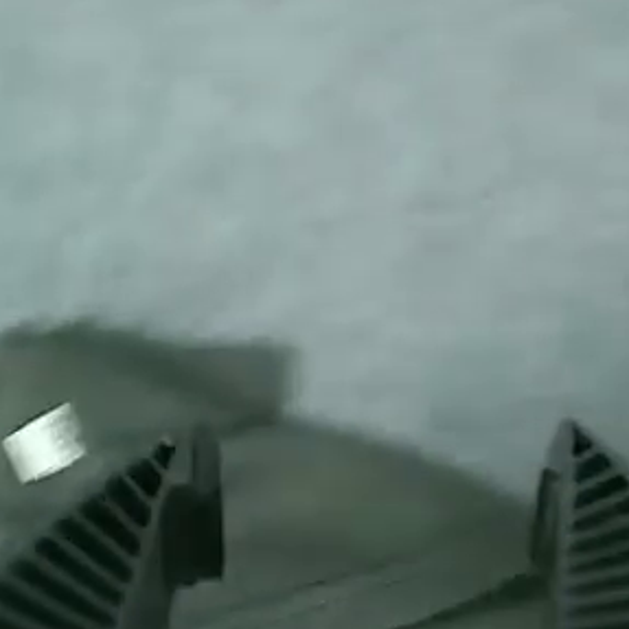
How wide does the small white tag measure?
2.3 cm.
